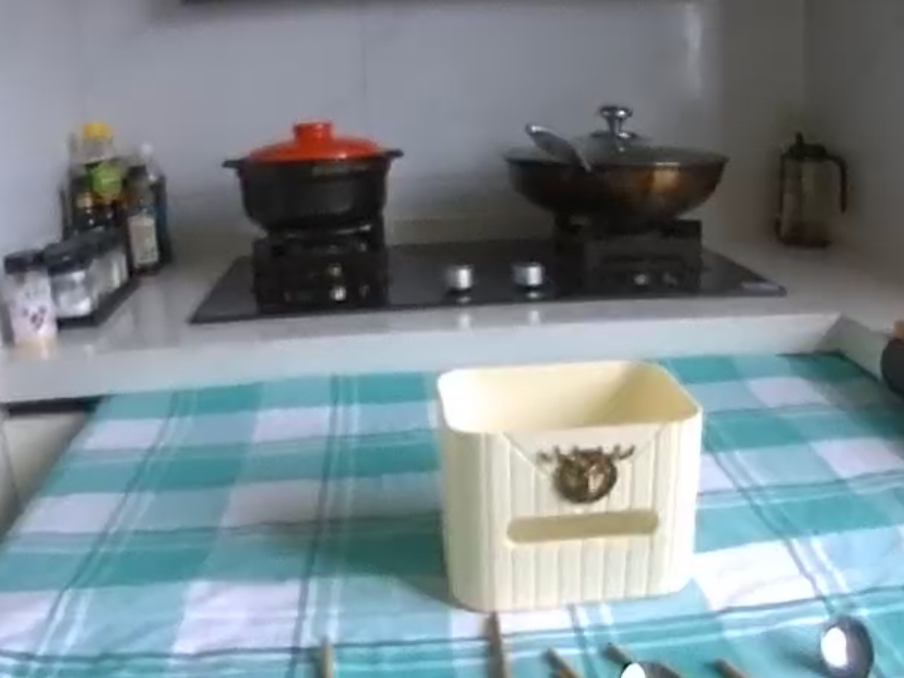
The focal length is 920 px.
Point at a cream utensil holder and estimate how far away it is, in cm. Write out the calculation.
Position in the image: (568, 468)
Edge pixels: (442, 491), (697, 480)
Size in the image = √((697 − 442)² + (491 − 480)²) = 255 px
True size ≈ 16.0 cm
Distance from the camera = focal length × true size ÷ size in the image = 920 × 16.0 ÷ 255 = 57.7 cm
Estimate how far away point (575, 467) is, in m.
0.554
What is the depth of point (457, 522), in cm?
57.9
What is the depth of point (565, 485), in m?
0.558
